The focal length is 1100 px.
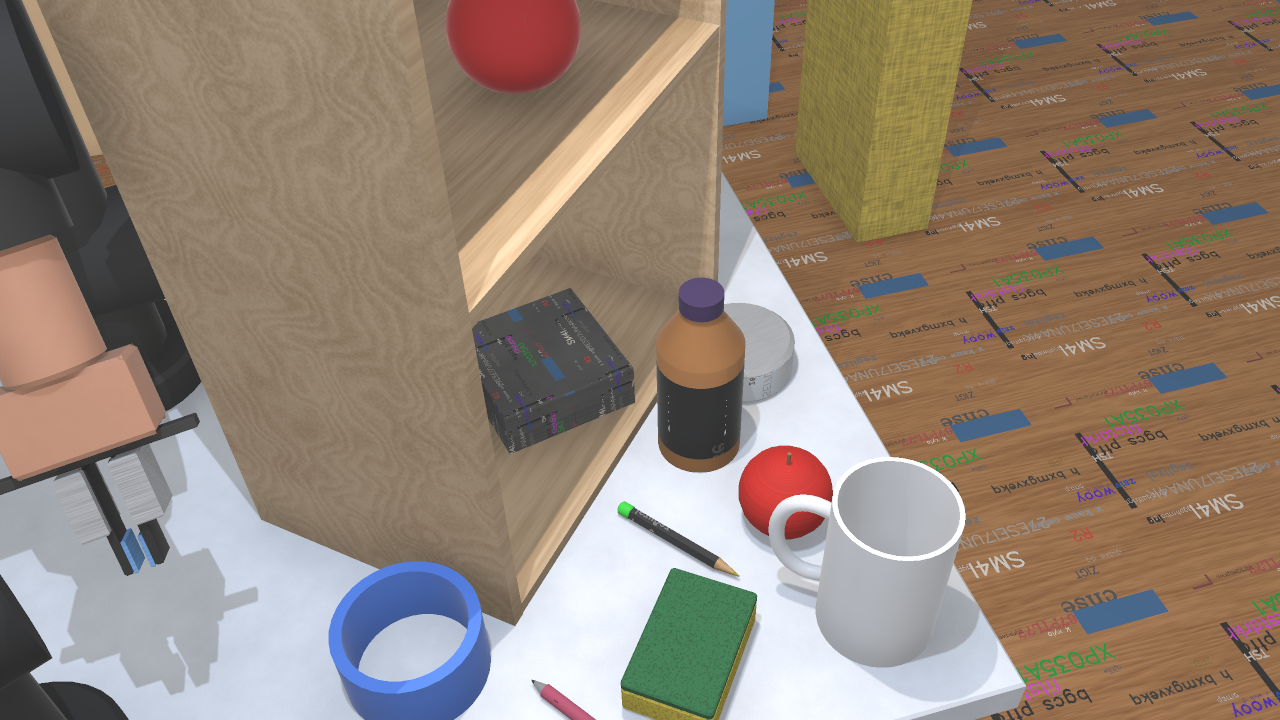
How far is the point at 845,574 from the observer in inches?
25.13

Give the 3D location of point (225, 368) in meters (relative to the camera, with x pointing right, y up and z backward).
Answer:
(-0.248, -0.005, -0.657)

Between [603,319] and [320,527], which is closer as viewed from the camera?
[320,527]

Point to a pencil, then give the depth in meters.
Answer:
(674, 538), 0.746 meters

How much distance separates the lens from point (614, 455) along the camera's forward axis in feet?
2.623

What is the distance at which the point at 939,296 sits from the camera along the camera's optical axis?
1.923 meters

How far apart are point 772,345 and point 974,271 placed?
48.85 inches

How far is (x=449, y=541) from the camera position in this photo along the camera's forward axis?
2.212 feet

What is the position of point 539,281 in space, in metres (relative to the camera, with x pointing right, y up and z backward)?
(-0.086, 0.067, -0.943)

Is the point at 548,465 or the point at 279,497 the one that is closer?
the point at 279,497

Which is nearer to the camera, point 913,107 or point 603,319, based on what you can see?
point 603,319

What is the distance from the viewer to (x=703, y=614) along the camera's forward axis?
2.229 ft

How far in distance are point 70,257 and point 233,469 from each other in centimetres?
18.6

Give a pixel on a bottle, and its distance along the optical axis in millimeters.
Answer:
(700,380), 732 millimeters

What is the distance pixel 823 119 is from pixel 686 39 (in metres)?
1.395

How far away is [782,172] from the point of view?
220.5cm

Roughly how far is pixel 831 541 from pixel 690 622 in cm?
10.3

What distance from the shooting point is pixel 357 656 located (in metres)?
0.690

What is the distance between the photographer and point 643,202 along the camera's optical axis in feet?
2.860
